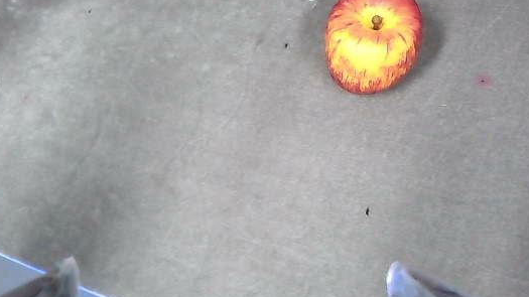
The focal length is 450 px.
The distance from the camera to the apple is 12.2 in.
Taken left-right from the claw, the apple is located 3.7 in to the right.
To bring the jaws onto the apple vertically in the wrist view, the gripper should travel 2.2 in up.
